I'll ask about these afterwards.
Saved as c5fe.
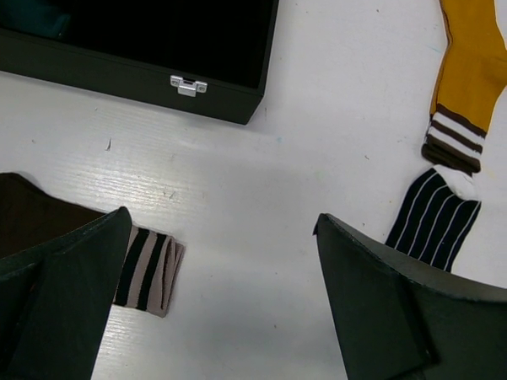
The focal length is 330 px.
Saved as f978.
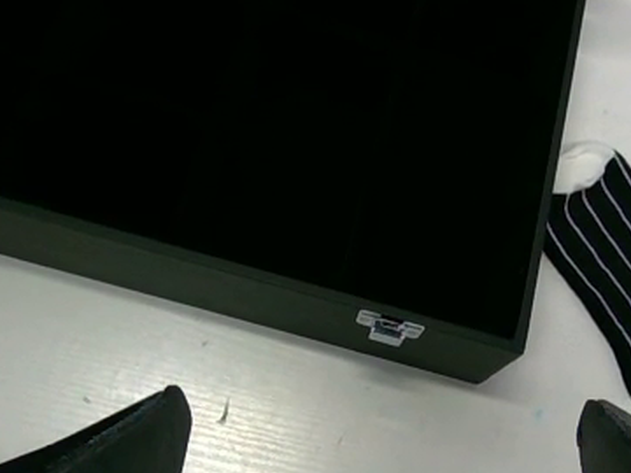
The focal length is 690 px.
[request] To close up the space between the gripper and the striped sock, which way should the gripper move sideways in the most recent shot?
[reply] right
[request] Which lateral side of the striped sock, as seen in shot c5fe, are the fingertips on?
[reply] left
